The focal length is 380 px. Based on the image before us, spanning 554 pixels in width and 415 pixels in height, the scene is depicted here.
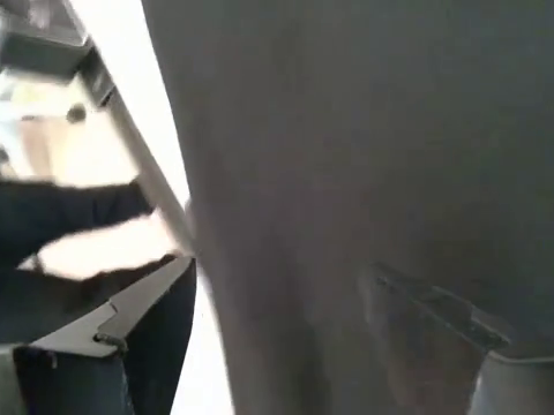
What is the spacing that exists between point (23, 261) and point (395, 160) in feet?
2.647

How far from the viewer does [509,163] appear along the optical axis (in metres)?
0.125

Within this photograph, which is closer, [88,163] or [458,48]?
[458,48]

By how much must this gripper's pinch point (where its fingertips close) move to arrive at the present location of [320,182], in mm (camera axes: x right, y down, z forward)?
(17, -29, 40)

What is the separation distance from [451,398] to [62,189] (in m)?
0.938

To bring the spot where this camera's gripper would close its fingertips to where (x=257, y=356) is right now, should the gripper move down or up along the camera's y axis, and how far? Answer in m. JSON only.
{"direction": "down", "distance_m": 0.049}

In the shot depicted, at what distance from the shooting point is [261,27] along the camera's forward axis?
5.98 inches

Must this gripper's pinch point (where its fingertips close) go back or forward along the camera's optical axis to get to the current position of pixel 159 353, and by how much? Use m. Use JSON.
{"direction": "back", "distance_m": 0.038}

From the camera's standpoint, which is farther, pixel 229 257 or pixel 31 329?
pixel 31 329

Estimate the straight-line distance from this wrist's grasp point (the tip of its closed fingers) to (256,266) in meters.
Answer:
0.056

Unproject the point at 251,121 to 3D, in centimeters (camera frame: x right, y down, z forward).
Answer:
(-1.2, -3.7, 15.8)

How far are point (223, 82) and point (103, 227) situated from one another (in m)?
0.909

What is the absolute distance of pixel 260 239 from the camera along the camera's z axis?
0.163m

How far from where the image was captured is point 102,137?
1329 millimetres

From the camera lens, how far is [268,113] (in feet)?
0.508

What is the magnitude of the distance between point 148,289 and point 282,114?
9.8 centimetres

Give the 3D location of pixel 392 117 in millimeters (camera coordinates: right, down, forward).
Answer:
(41, -32, 137)

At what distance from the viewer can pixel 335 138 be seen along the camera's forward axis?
0.146 metres

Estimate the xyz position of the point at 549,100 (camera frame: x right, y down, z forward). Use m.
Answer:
(0.081, -0.032, 0.119)

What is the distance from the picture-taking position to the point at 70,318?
27.81 inches

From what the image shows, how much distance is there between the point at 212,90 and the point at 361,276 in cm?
10.1

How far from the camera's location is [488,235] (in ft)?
0.424

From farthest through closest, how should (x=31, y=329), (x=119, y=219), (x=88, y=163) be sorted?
1. (x=88, y=163)
2. (x=119, y=219)
3. (x=31, y=329)

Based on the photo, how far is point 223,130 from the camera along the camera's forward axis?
16.4 centimetres

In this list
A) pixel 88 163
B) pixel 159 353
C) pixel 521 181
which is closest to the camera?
pixel 159 353

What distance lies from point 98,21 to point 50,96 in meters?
1.511

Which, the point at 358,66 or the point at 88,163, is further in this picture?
the point at 88,163
